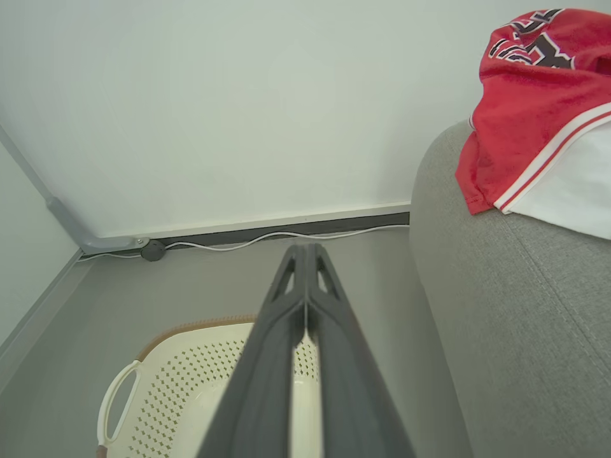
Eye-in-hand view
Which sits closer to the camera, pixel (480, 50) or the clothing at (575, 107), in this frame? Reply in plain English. Of pixel (480, 50) and the clothing at (575, 107), the lower depth value goes to the clothing at (575, 107).
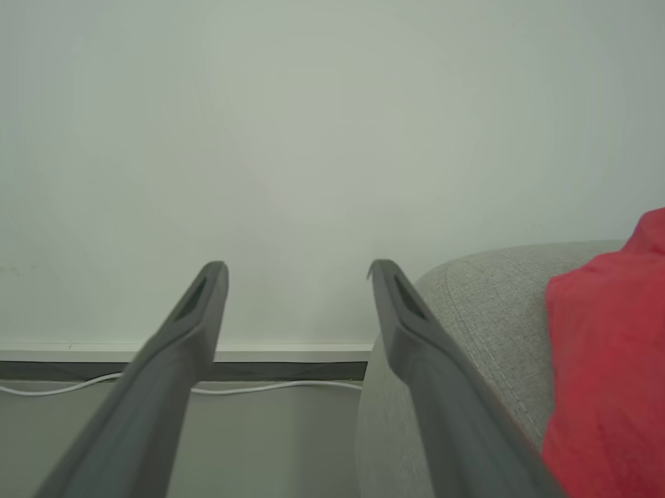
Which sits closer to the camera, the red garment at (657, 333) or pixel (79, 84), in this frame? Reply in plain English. Of the red garment at (657, 333) and pixel (79, 84), the lower depth value goes to the red garment at (657, 333).
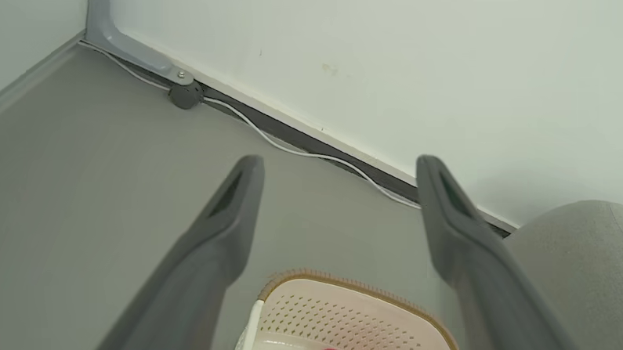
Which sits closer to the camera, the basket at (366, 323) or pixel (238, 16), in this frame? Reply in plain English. Of the basket at (366, 323) and pixel (238, 16), the lower depth value goes to the basket at (366, 323).
